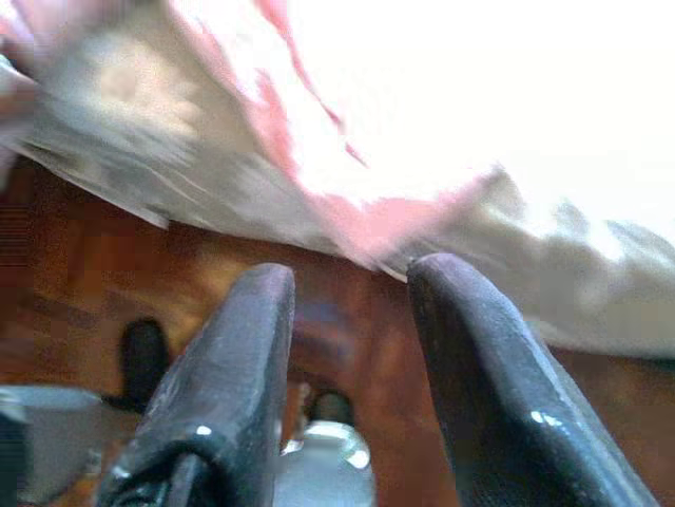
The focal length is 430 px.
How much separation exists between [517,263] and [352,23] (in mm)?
219

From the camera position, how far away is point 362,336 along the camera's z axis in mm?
682

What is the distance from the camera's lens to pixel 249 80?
24.6cm

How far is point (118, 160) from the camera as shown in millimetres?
372

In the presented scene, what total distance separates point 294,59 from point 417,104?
3.11 inches

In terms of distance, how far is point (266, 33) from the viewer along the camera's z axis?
0.794 feet

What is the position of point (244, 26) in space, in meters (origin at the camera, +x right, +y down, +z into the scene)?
(-0.052, -0.127, 0.239)

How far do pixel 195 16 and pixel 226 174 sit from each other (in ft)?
0.409

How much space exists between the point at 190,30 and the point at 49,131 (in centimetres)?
19.1

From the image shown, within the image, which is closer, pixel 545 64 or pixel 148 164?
pixel 545 64

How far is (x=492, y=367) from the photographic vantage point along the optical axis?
6.1 cm

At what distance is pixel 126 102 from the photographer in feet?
0.945

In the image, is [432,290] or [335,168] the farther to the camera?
[335,168]

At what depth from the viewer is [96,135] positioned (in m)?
0.335

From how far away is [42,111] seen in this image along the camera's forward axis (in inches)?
12.55

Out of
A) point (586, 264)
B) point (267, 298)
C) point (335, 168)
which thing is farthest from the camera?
point (586, 264)

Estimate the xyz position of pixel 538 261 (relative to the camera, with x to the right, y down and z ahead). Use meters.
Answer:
(0.159, 0.009, 0.327)

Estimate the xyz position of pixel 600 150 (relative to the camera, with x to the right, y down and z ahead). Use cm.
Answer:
(17.5, -6.5, 27.4)

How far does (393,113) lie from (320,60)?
0.054 meters

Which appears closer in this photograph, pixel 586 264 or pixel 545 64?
pixel 545 64

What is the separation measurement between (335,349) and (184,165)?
422 mm

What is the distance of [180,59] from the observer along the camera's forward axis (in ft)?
0.845

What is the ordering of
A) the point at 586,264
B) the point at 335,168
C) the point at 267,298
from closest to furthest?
the point at 267,298
the point at 335,168
the point at 586,264
